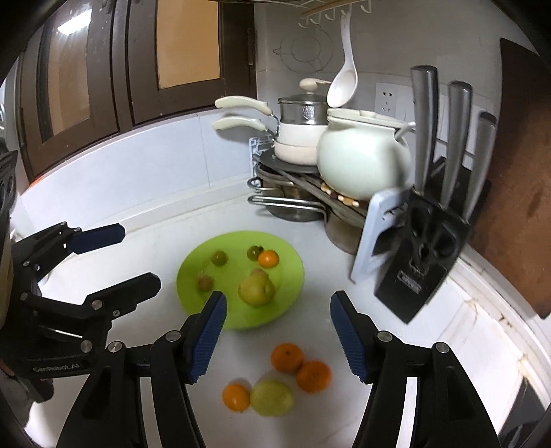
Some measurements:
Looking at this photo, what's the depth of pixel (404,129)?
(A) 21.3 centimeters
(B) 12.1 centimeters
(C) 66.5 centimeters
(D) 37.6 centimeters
A
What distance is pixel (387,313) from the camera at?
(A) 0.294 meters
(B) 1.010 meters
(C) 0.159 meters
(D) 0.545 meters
A
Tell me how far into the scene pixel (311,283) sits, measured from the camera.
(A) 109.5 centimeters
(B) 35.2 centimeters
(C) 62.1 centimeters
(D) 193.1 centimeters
B
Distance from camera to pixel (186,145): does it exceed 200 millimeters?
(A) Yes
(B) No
A
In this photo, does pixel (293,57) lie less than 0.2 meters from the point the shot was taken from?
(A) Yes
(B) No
B
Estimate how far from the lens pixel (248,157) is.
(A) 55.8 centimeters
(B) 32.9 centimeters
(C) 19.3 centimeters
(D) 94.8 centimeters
A
